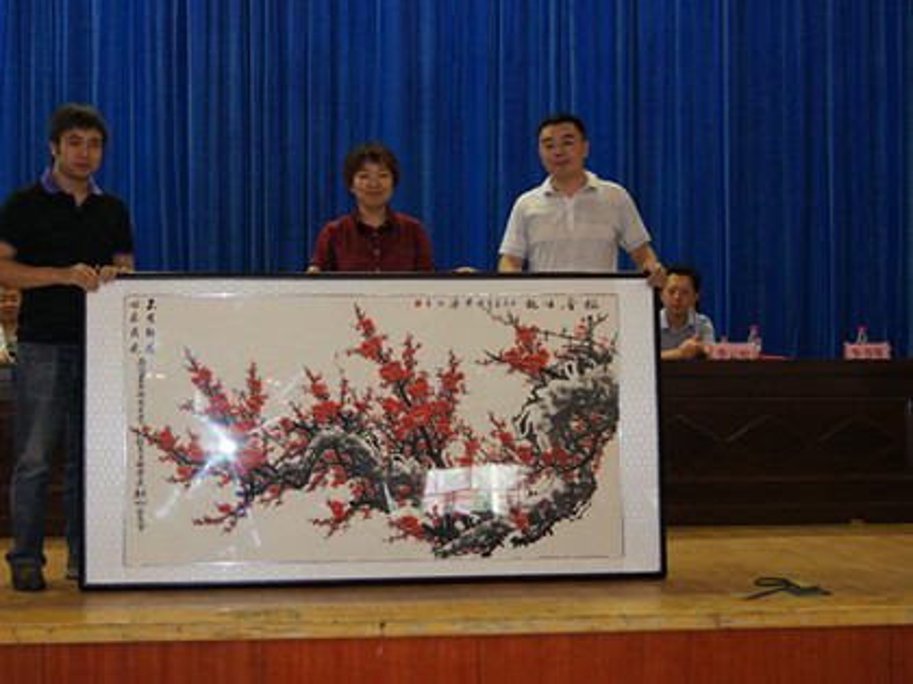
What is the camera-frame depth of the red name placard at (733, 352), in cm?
638.0
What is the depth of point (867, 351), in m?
6.400
